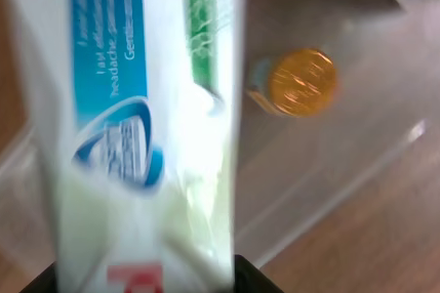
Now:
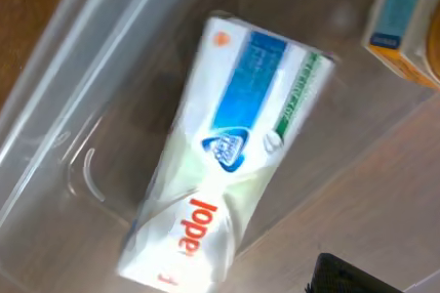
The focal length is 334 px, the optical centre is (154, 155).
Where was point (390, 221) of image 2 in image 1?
[268, 206]
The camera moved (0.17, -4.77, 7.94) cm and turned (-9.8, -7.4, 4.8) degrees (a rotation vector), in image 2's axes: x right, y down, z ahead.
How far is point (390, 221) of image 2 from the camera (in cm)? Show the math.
In image 1: (268, 206)
Lens distortion: small
With the camera's turn undone = (268, 206) rotated by (9.8, 7.4, -4.8) degrees = (319, 138)
Shift in y = 138 − 221 = -83 px
Pixels from centre = 138 − 155 = -17 px
Depth = (focal length × move down − pixels from centre × move ahead) / shift = (334 × (-4.77) − (-17) × 7.94) / (-83) = (-1593.18 − (-134.98)) / (-83) = -1458.2 / (-83) = 17.6 cm
